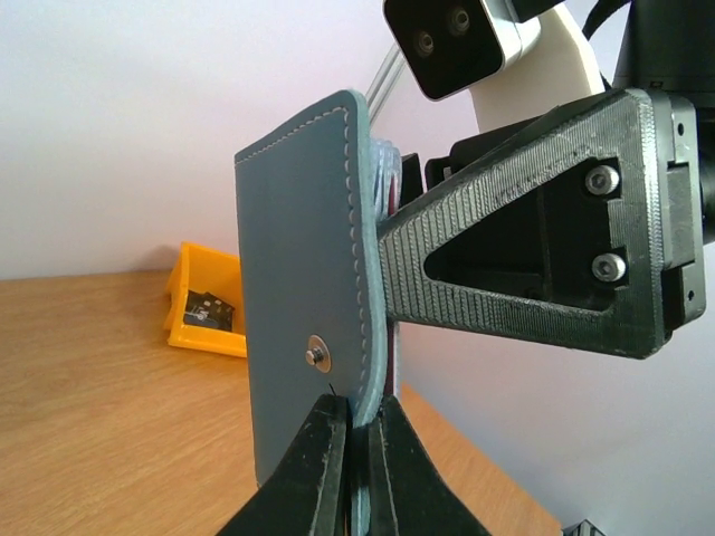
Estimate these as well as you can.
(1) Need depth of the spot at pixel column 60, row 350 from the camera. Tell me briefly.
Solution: 482 mm, roughly.
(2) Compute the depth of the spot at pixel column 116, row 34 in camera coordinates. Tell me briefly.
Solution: 456 mm from the camera.
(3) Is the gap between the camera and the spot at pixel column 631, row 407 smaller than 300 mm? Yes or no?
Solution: no
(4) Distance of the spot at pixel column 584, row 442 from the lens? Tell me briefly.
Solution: 699 mm or so.
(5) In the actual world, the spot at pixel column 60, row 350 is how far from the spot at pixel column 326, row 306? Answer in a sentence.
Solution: It comes to 513 mm.
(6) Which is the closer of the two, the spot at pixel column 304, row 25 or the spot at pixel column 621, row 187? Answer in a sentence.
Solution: The closer one is the spot at pixel column 621, row 187.
